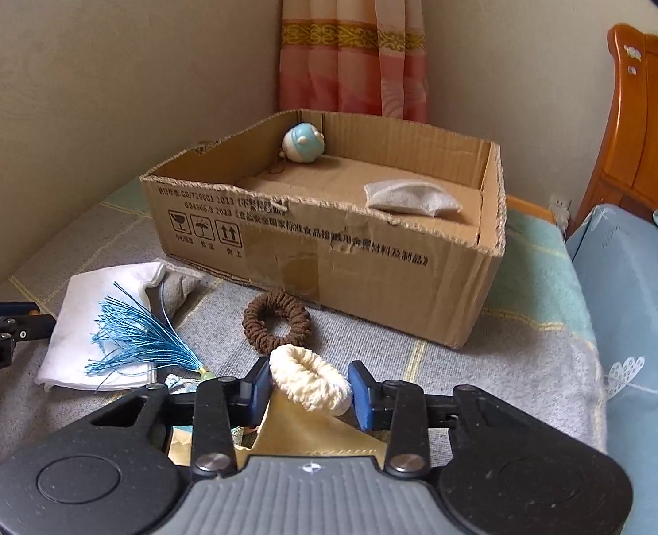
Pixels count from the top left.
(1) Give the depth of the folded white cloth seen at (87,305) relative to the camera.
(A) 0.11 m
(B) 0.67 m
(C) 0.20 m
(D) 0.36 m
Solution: C
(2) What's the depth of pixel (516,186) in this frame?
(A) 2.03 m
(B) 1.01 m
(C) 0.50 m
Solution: B
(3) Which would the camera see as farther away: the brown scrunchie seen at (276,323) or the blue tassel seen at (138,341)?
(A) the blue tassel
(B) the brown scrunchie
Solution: B
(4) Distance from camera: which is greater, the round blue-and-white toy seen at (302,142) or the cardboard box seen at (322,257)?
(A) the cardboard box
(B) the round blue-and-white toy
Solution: B
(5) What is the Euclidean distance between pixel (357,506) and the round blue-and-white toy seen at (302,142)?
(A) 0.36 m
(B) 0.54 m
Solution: A
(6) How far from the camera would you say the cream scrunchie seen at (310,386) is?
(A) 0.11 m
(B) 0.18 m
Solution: A
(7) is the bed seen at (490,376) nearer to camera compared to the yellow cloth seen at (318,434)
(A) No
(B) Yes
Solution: A
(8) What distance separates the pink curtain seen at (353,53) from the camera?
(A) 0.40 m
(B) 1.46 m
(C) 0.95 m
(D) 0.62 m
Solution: D
